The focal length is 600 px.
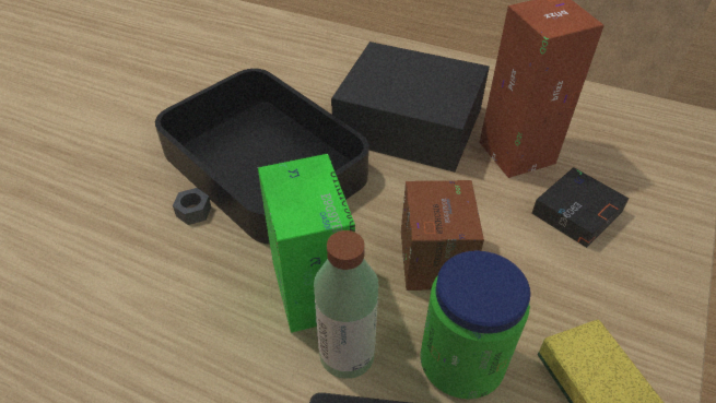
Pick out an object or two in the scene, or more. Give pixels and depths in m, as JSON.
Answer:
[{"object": "box", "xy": [437, 228], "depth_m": 0.604}, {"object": "sponge", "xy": [599, 380], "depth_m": 0.553}, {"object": "bottle", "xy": [345, 307], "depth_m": 0.494}]

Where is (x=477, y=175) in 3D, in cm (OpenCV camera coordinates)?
(15.2, -3.3, 78.0)

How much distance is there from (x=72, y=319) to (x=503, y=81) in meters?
0.555

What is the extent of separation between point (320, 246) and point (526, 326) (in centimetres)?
24.5

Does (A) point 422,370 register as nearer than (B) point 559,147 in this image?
Yes

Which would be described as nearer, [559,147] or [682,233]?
[682,233]

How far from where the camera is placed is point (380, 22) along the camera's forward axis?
108.39 inches

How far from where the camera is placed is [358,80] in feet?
2.616

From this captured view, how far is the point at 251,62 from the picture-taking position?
951 mm

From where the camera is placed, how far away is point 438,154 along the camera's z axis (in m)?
0.771

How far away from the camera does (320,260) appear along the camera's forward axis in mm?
544

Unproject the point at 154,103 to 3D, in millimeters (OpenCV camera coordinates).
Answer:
(-300, -145, 881)

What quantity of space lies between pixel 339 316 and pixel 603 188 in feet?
1.299

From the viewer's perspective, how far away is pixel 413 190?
0.640 meters

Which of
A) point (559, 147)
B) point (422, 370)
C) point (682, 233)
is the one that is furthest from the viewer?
point (559, 147)

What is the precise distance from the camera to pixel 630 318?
2.086 feet

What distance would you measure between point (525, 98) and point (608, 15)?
5.092 feet

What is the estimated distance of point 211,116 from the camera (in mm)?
845
